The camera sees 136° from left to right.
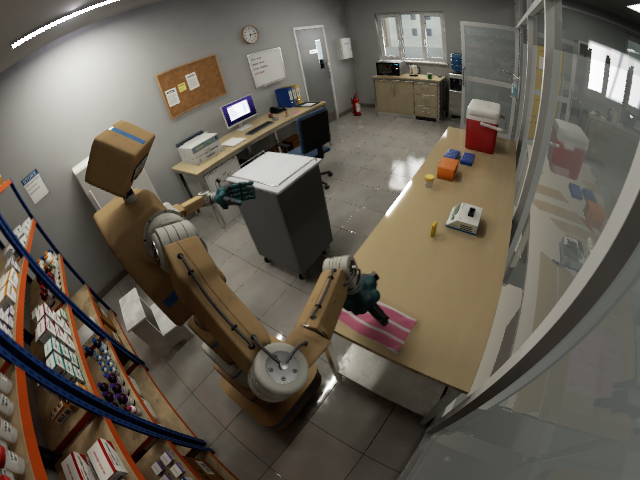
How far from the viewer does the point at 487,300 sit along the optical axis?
90.0 centimetres

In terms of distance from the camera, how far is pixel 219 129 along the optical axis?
10.742ft

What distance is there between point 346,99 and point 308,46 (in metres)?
1.647

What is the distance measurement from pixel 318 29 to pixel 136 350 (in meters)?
5.575

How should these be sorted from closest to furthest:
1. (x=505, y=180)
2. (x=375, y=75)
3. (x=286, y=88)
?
(x=505, y=180) < (x=286, y=88) < (x=375, y=75)

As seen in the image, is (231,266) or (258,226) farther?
(231,266)

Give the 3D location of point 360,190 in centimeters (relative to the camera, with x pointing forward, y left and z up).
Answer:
(312.7, -47.8, 58.4)

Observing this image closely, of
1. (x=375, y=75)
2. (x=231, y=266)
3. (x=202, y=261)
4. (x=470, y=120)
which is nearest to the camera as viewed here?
(x=202, y=261)

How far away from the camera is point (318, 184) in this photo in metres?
1.962

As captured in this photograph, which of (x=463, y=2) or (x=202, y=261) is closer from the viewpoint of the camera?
(x=202, y=261)

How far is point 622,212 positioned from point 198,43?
3.845m

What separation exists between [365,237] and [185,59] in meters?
2.987

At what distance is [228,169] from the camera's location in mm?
2864

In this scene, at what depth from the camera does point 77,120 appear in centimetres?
175.5

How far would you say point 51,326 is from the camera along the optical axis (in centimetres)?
79.2

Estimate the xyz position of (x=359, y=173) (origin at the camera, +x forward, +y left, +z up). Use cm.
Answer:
(343.0, -51.6, 86.9)

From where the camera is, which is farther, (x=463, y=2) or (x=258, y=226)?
(x=463, y=2)

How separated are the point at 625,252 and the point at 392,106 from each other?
5475 mm

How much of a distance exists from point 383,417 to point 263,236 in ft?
5.176

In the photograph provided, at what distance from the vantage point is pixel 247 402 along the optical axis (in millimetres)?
1359

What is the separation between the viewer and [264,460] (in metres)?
1.227

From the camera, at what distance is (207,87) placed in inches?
112.98

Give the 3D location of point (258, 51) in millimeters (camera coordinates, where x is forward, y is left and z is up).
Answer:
(3244, 908, 2784)
